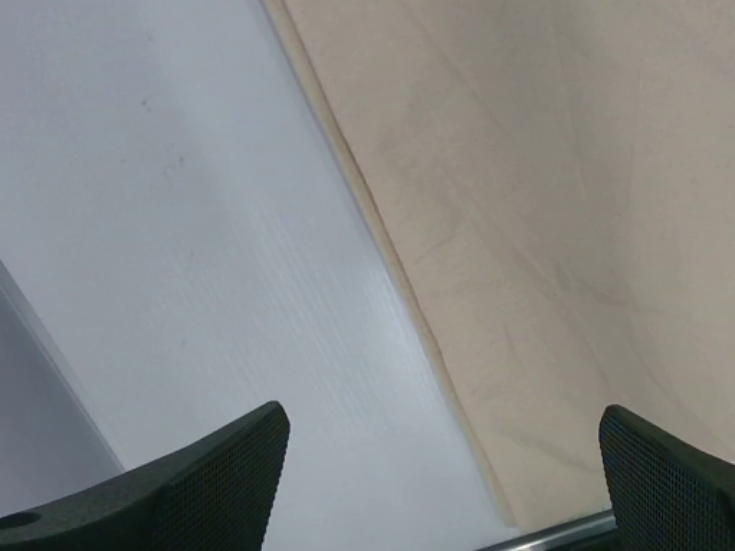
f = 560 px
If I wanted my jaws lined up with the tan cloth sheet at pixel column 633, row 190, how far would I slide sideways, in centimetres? It's 9.8 cm to the right.
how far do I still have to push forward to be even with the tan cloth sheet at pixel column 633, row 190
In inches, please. Looks like 6.7 in.
